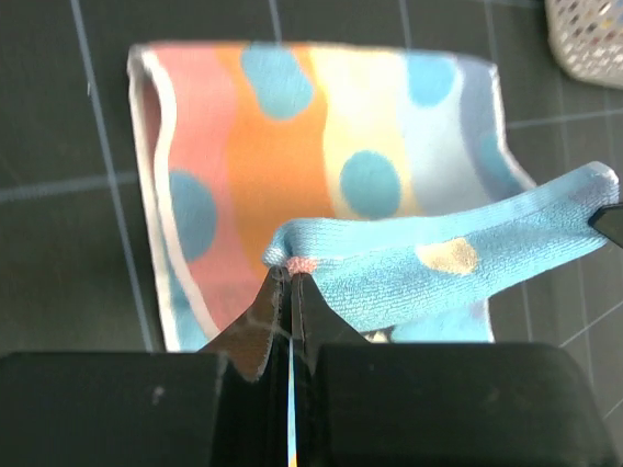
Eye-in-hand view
Question: Compute the depth of the spot at x=550, y=122 in camera coordinates. Give it in inches. A rough figure will do. Reply in plain English.
Answer: About 16 in.

Question: Estimate how far the spot at x=550, y=122 lies from the spot at x=428, y=59 in the physical scene. Give it in inches. A rough figure will do. Reply in plain English.
Answer: Roughly 7 in in a straight line.

Question: Depth of the spot at x=339, y=293 from the viewer (inches)? A rough figure will do. Reply in plain English.
Answer: Roughly 6 in.

